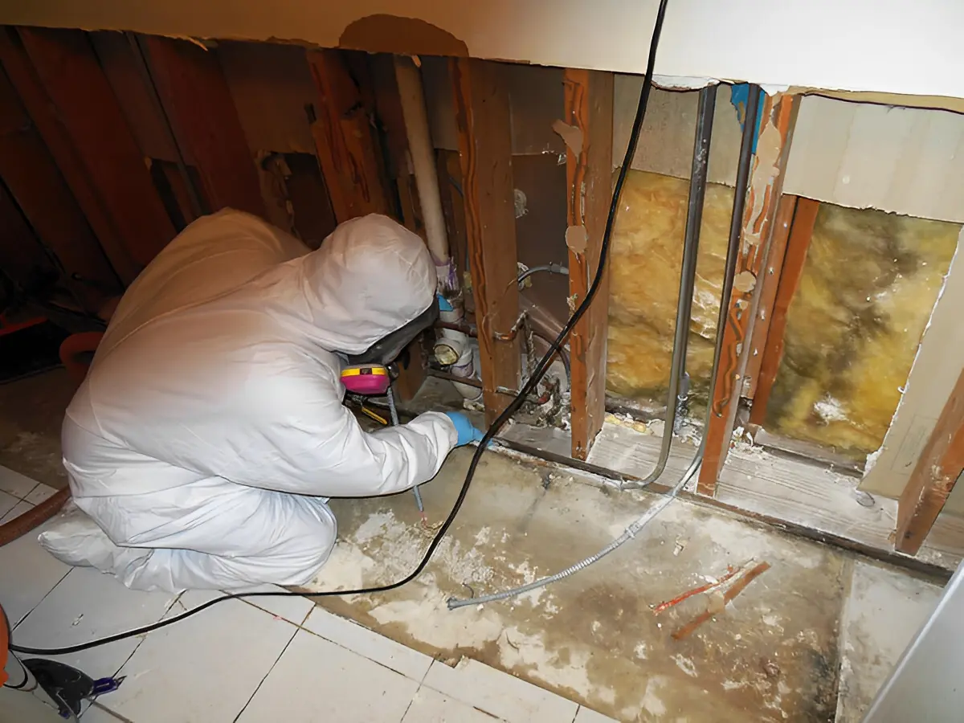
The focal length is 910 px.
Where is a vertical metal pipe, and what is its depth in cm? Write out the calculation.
Pixel: (686, 268)
Opposite edges: (657, 476), (709, 86)
Span in the image = sqrt((709 - 657)^2 + (476 - 86)^2) = 393 px
Real span ≈ 78.7 cm
Depth = focal length * real span / span in the image = 910 * 78.7 / 393 = 182.2 cm
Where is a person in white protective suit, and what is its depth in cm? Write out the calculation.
Pixel: (241, 406)
Opposite edges: (102, 569), (395, 226)
Span in the image = sqrt((395 - 102)^2 + (569 - 226)^2) = 451 px
Real span ≈ 98.2 cm
Depth = focal length * real span / span in the image = 910 * 98.2 / 451 = 198.1 cm
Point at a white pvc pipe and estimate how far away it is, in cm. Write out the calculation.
Pixel: (425, 167)
Opposite edges: (402, 55), (448, 290)
Span in the image = sqrt((448 - 402)^2 + (290 - 55)^2) = 239 px
Real span ≈ 55.7 cm
Depth = focal length * real span / span in the image = 910 * 55.7 / 239 = 212.1 cm
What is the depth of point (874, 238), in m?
1.833
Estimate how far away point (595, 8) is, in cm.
158.9
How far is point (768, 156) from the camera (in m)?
1.631
